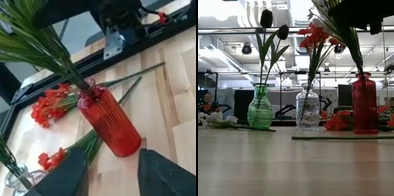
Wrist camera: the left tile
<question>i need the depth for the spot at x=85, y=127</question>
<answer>61.9cm</answer>
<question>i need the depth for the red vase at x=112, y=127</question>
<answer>46.5cm</answer>
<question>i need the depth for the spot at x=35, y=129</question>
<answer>72.3cm</answer>
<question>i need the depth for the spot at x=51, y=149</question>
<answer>62.2cm</answer>
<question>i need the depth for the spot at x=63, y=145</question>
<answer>61.6cm</answer>
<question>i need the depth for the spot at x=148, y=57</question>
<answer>68.9cm</answer>
